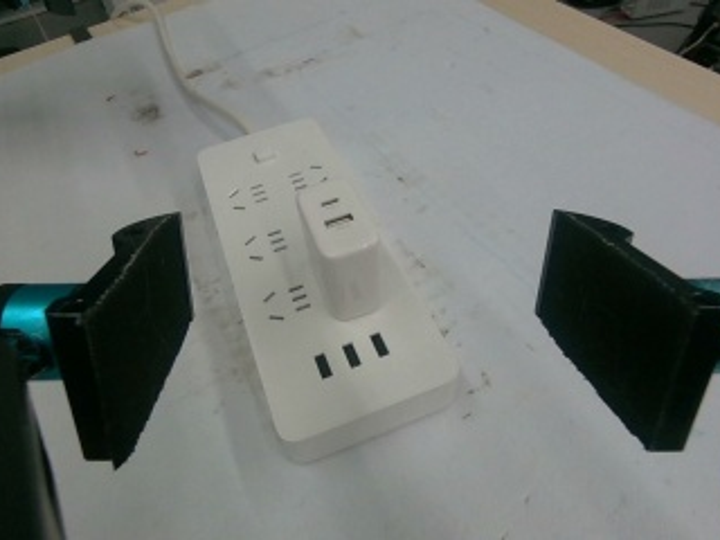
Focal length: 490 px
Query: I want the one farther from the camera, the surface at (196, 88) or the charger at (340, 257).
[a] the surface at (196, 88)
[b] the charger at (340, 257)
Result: a
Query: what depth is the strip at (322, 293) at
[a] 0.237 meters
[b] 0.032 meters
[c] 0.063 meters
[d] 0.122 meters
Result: a
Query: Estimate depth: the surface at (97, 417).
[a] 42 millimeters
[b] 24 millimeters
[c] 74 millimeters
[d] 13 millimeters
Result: c
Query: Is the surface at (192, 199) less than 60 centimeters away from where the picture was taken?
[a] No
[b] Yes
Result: b
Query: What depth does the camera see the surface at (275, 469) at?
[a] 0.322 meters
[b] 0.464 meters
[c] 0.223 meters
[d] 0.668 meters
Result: c
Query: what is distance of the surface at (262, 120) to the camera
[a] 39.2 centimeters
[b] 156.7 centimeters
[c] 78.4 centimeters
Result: a
